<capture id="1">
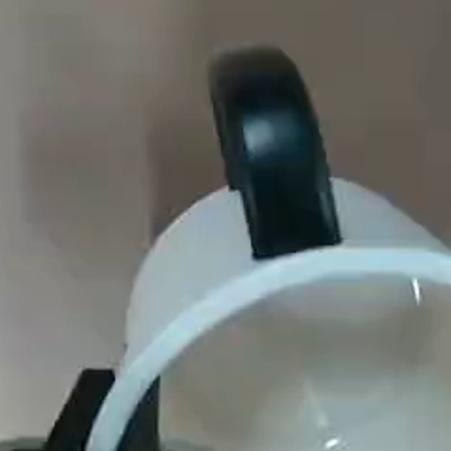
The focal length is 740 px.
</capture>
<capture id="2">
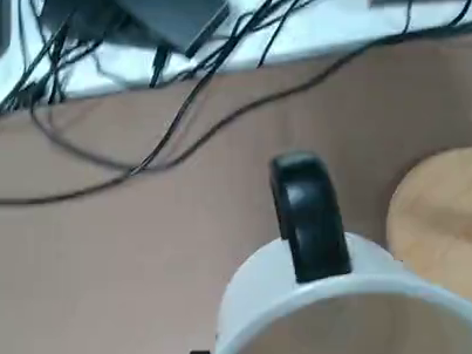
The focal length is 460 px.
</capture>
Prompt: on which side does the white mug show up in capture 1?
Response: right

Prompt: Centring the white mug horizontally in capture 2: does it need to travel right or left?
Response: left

